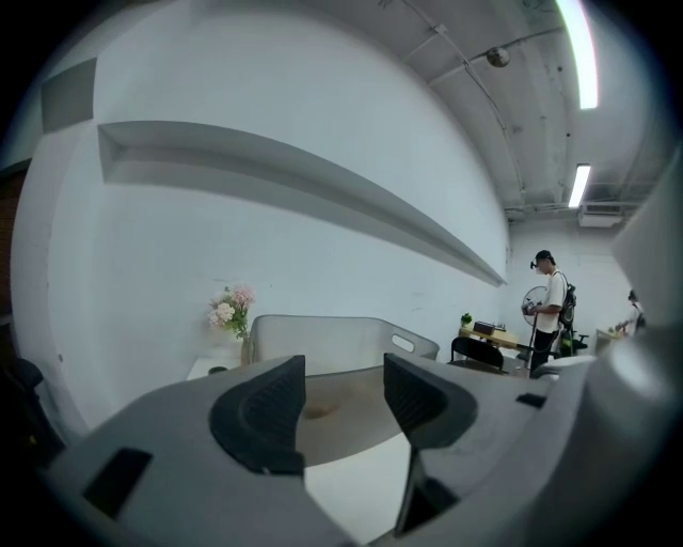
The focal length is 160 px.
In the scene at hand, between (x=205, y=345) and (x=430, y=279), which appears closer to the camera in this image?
(x=205, y=345)

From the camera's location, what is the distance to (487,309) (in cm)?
217.7

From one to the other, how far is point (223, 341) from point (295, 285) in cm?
32.8

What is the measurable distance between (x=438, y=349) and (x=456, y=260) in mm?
1367

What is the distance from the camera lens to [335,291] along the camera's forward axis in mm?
676

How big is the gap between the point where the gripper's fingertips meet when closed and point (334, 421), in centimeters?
19.0

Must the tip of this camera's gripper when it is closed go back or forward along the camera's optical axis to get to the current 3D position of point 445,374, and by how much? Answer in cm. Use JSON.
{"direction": "back", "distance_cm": 5.1}

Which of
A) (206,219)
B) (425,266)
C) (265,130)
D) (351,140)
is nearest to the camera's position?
(265,130)

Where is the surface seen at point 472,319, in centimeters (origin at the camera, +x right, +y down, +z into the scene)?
(139.2, 51.2, 142.3)

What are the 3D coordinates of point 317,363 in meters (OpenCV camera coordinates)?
(-0.075, 0.267, 0.430)

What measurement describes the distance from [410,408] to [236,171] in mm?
710

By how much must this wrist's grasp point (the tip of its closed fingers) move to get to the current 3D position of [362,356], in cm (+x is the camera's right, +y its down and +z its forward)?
(5.4, 21.6, 36.9)

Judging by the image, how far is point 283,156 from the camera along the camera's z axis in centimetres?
45.0

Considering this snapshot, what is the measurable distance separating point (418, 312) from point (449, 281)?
0.518 meters

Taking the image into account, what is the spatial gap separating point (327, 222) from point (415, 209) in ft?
1.430

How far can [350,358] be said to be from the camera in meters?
0.470

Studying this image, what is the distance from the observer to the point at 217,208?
435 mm

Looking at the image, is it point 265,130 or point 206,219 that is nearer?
point 265,130

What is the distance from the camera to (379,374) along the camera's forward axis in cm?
21.2

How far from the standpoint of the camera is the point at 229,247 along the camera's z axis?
466mm

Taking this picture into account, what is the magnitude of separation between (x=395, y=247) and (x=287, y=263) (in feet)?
1.912

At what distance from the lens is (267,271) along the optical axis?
53.4 cm

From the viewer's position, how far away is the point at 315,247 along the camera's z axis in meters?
0.624

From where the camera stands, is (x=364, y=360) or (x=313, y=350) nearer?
(x=313, y=350)

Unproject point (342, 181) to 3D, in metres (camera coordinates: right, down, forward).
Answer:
(-0.004, -0.358, 0.578)

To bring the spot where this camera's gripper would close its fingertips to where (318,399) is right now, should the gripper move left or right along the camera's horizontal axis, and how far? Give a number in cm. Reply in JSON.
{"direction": "left", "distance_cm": 4.1}

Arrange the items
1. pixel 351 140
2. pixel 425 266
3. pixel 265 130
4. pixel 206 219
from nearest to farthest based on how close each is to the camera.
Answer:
pixel 265 130 < pixel 206 219 < pixel 351 140 < pixel 425 266
